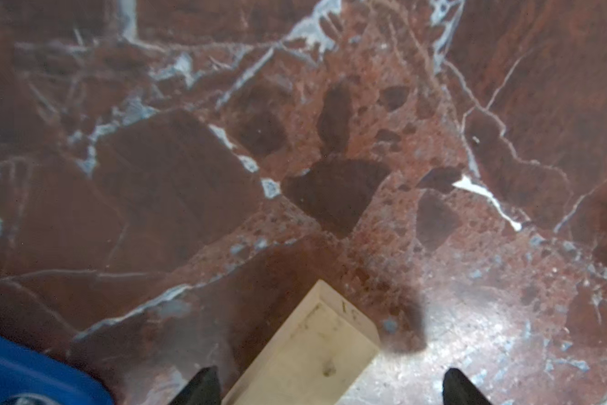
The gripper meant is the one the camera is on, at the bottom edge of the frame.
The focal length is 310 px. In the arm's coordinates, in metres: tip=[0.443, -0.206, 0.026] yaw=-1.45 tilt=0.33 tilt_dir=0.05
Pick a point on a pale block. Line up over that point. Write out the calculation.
Pale block: at (301, 367)
Going straight down, the gripper lands at: (332, 390)
Error right in the picture ~ -0.009 m
Error up in the picture ~ 0.008 m
Picture right, in the arm's axes = (cos(yaw), sin(yaw)) = (cos(-1.45), sin(-1.45)) = (0.121, -0.993)
Picture up, in the arm's axes = (-sin(yaw), cos(yaw)) = (0.993, 0.121)
Move = error right * picture right + error up * picture up = -0.009 * (0.121, -0.993) + 0.008 * (0.993, 0.121) = (0.007, 0.010) m
Target = tip + move = (0.443, -0.206) + (0.007, 0.010) = (0.450, -0.196) m
Length of the move = sqrt(0.007**2 + 0.010**2) = 0.012 m
Lined up to begin with (within 0.02 m)? 0.012 < 0.02, so yes
